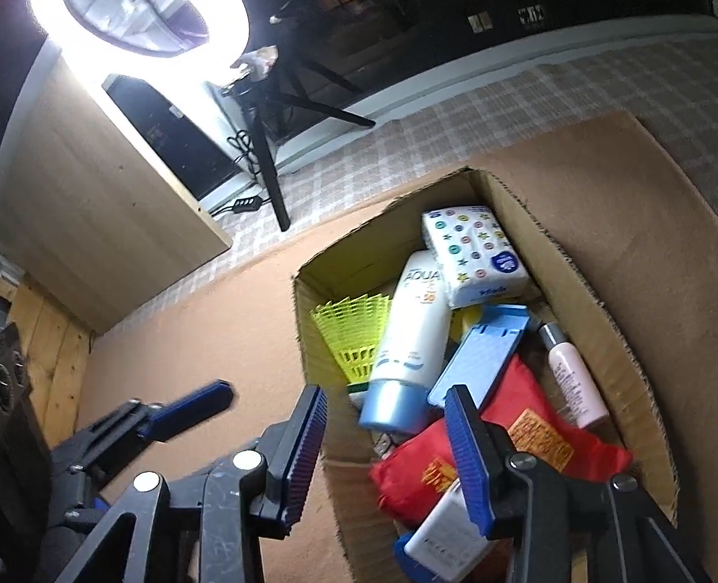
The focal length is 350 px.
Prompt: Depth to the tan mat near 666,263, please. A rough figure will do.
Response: Approx. 18 centimeters.

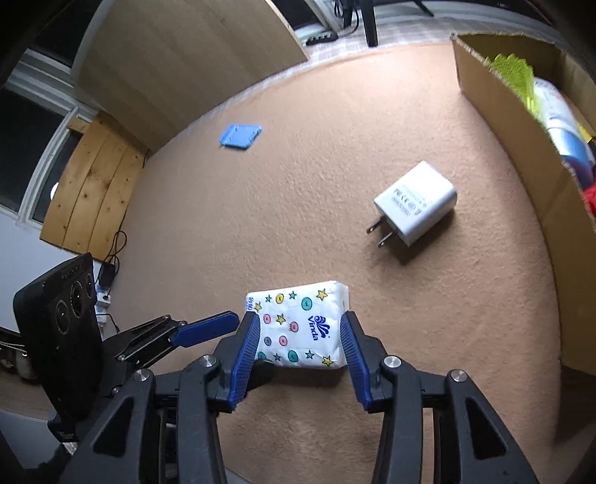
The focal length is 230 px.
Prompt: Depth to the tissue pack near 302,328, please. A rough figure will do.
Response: Approx. 14 centimeters.

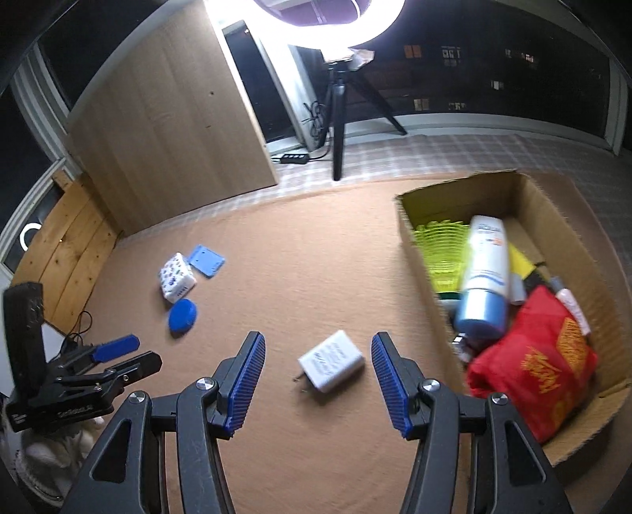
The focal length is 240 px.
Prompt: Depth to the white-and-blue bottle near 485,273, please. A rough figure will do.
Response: Approx. 17 centimeters.

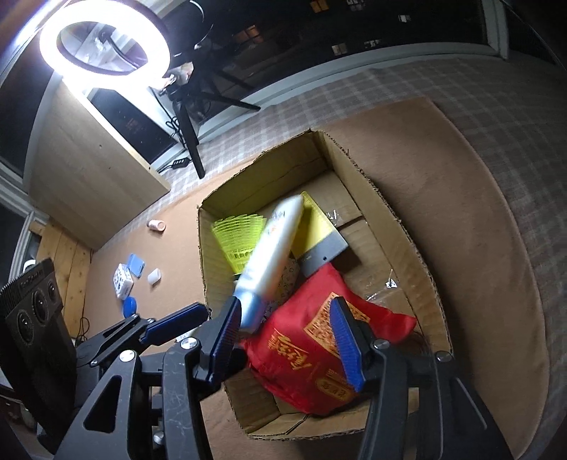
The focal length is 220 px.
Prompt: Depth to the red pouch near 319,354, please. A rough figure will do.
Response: Approx. 14 centimeters.

